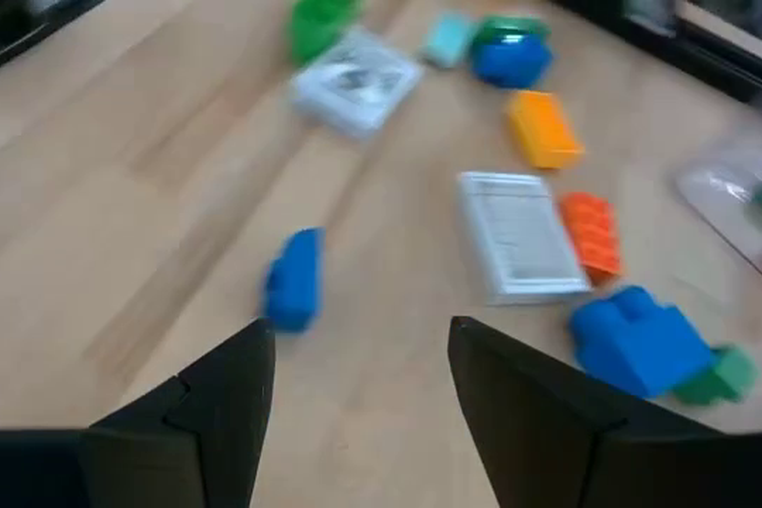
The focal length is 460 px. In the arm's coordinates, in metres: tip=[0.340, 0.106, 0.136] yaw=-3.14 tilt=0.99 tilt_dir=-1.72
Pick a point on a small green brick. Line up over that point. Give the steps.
Small green brick: at (724, 383)
Spot straight below the gripper: (276, 449)
Error right in the picture ~ 0.258 m
Error up in the picture ~ 0.044 m
Picture right, in the arm's axes = (cos(yaw), sin(yaw)) = (cos(-3.14), sin(-3.14)) = (-1.000, -0.002)
Picture up, in the arm's axes = (-sin(yaw), cos(yaw)) = (0.002, -1.000)
Move = error right * picture right + error up * picture up = 0.258 * (-1.000, -0.002) + 0.044 * (0.002, -1.000) = (-0.258, -0.045) m
Target = tip + move = (0.340, 0.106) + (-0.258, -0.045) = (0.082, 0.061) m
Distance to move = sqrt((-0.258)**2 + (-0.045)**2) = 0.262 m
Lined up before the move (within 0.02 m)? 0.262 >= 0.02, so no
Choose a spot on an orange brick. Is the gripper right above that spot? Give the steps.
Orange brick: at (586, 210)
Spot straight below the gripper: (276, 449)
Error right in the picture ~ 0.207 m
Error up in the picture ~ 0.163 m
Picture right, in the arm's axes = (cos(yaw), sin(yaw)) = (cos(-3.14), sin(-3.14)) = (-1.000, -0.002)
Picture up, in the arm's axes = (-sin(yaw), cos(yaw)) = (0.002, -1.000)
Move = error right * picture right + error up * picture up = 0.207 * (-1.000, -0.002) + 0.163 * (0.002, -1.000) = (-0.207, -0.163) m
Target = tip + move = (0.340, 0.106) + (-0.207, -0.163) = (0.133, -0.057) m
Distance to move = sqrt((-0.207)**2 + (-0.163)**2) = 0.263 m
Lined up (within 0.02 m)? 0.263 >= 0.02, so no
